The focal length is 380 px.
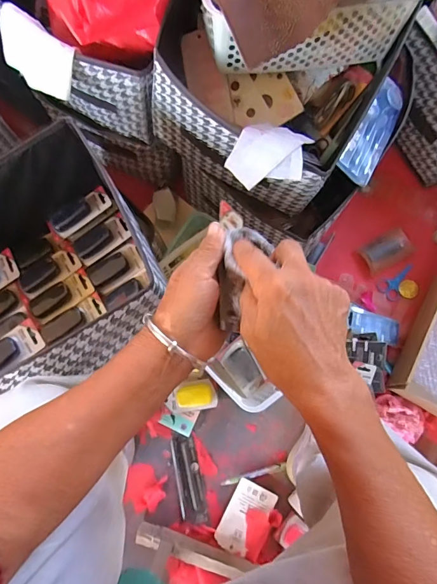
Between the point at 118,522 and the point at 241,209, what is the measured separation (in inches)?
18.72

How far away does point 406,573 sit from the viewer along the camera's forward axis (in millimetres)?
225

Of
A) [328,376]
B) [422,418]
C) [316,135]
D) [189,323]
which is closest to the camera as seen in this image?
[328,376]

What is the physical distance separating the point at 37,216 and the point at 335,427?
0.574 metres

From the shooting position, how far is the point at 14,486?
250mm

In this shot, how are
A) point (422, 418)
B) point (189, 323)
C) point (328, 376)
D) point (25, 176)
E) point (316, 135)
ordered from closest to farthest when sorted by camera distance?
point (328, 376) < point (189, 323) < point (25, 176) < point (316, 135) < point (422, 418)

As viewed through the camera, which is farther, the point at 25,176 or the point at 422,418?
the point at 422,418

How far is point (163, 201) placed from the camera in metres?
0.797

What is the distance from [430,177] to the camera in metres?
0.793

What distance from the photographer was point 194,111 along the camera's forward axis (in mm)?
495

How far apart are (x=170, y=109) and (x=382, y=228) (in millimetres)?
525

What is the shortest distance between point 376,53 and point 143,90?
344mm

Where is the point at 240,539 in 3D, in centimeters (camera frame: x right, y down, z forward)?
(4.0, 44.6, 68.8)

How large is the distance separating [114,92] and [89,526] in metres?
0.580

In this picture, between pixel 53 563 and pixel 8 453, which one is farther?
pixel 53 563

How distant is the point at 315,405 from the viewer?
244 mm

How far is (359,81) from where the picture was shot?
0.582m

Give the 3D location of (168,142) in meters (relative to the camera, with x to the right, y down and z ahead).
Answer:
(-0.085, -0.249, 0.637)

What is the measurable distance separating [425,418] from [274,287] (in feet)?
2.032

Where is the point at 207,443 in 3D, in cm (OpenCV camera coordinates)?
(-2.1, 29.0, 73.0)

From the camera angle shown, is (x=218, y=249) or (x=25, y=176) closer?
(x=218, y=249)

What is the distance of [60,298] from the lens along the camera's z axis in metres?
0.600

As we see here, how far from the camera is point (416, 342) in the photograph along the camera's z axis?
27.15 inches
